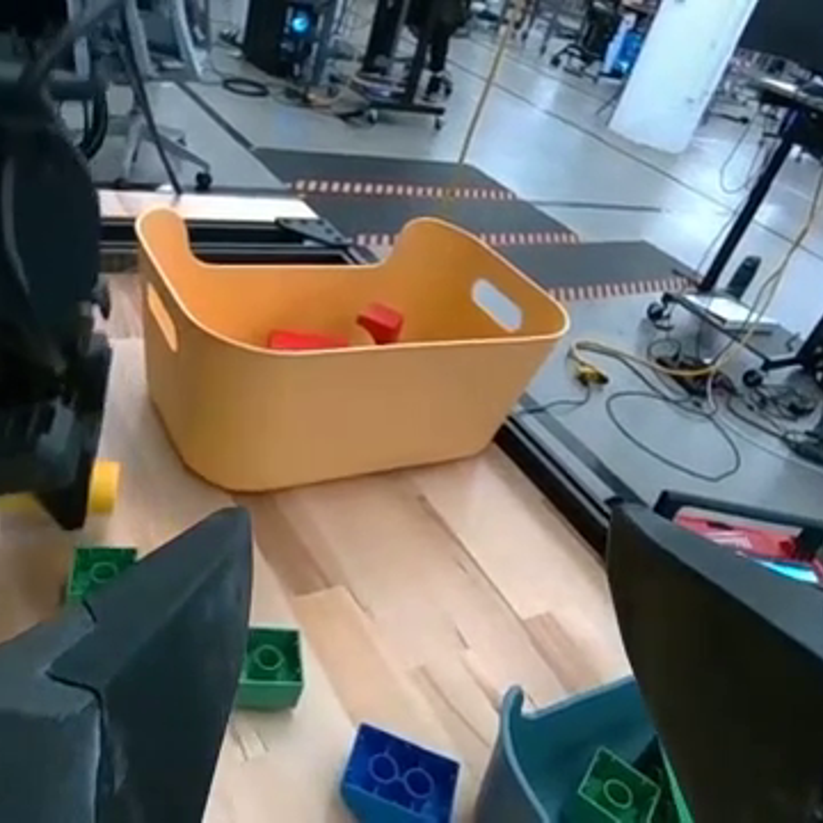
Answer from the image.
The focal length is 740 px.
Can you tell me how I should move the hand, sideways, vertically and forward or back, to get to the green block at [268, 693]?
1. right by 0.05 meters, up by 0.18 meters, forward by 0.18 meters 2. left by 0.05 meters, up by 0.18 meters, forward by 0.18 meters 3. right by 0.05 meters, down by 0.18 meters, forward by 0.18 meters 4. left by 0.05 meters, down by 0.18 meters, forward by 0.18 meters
4
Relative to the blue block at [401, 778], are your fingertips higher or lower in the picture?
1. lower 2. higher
2
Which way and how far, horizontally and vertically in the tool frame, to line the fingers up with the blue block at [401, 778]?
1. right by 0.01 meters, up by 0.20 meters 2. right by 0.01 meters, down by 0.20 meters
2
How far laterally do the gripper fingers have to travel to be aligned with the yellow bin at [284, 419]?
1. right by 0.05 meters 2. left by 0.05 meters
2
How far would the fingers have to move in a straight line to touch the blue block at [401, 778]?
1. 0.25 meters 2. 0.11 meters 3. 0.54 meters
1
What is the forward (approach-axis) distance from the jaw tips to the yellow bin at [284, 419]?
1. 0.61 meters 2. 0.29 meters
2
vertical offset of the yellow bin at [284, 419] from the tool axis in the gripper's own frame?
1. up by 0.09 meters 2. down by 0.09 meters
2
